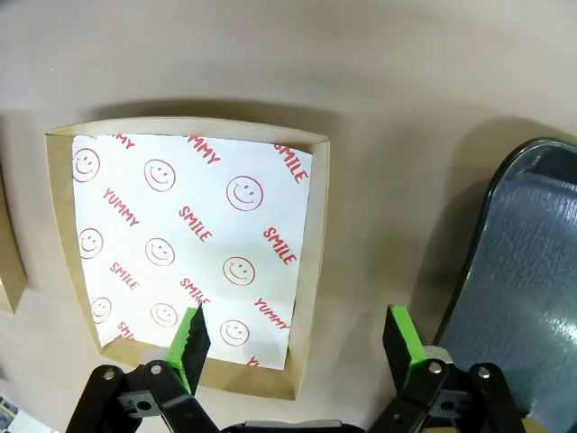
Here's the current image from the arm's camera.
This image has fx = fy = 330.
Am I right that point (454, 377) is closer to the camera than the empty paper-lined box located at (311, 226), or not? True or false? True
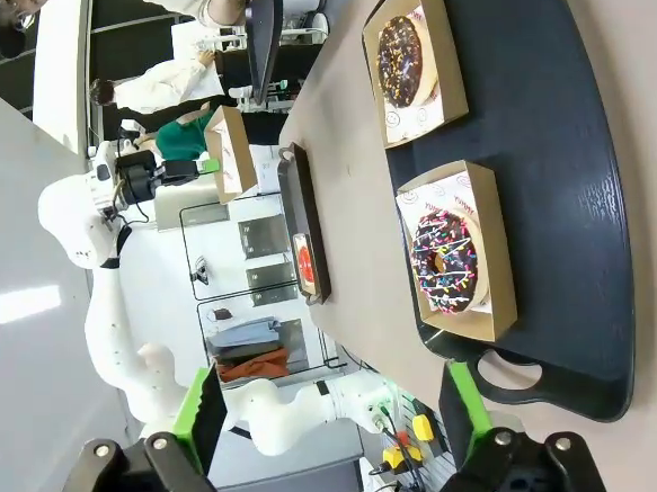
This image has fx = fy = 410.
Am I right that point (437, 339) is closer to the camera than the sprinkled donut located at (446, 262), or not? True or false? False
